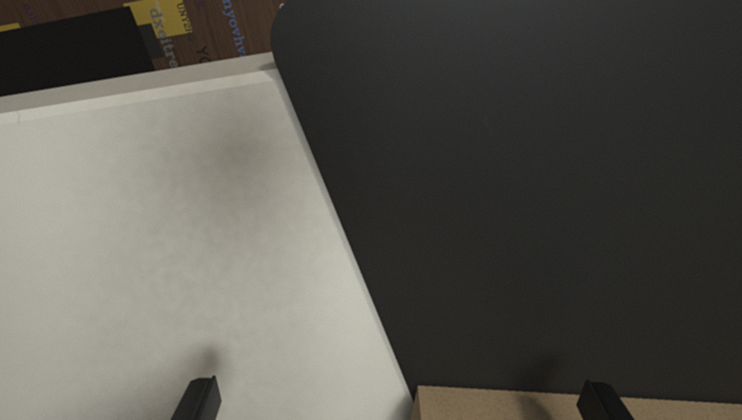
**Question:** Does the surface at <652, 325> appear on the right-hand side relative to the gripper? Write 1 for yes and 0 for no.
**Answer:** 1

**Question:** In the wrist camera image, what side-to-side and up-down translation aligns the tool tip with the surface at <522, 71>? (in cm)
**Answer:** right 2.4 centimetres and up 8.1 centimetres

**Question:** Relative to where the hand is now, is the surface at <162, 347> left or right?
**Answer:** left

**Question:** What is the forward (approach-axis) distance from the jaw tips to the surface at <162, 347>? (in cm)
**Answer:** ~2.0 centimetres

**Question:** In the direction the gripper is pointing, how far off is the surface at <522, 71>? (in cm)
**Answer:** ~1.7 centimetres

